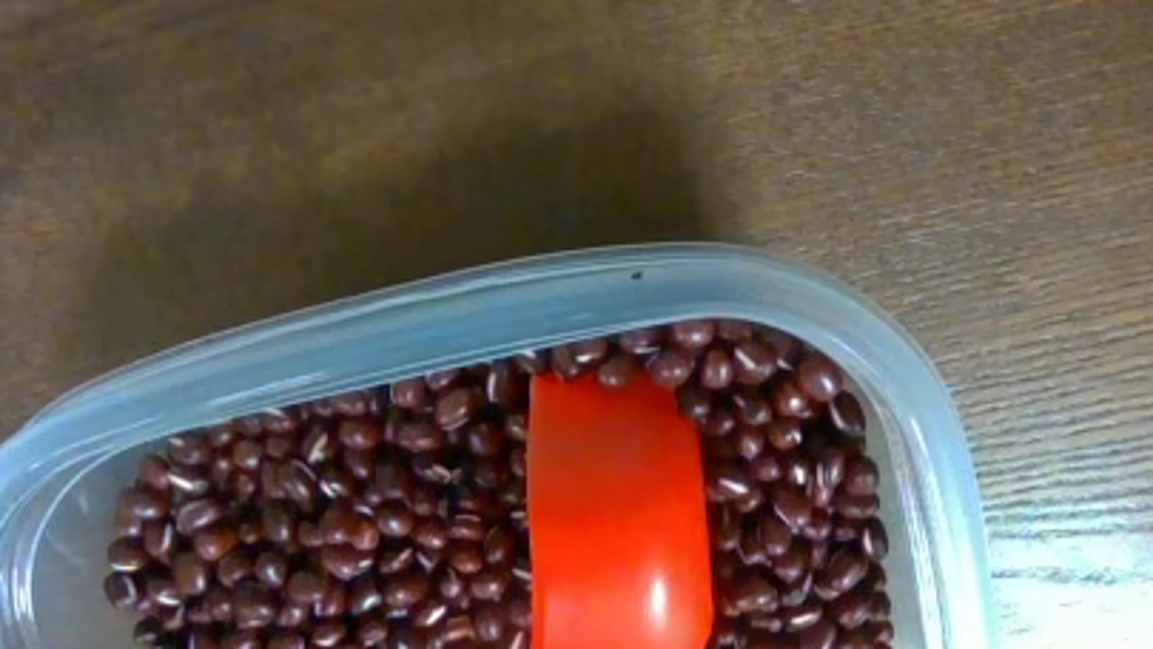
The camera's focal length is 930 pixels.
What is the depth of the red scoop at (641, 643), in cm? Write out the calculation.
True span ~ 2.9 cm
Opposite edges: (528, 638), (705, 646)
Span in the image = sqrt((705 - 528)**2 + (646 - 638)**2) = 177 px
Distance = focal length * true span / span in the image = 930 * 2.9 / 177 = 15.2 cm
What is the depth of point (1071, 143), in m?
0.200
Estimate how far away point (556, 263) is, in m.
0.134
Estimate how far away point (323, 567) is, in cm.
16.3
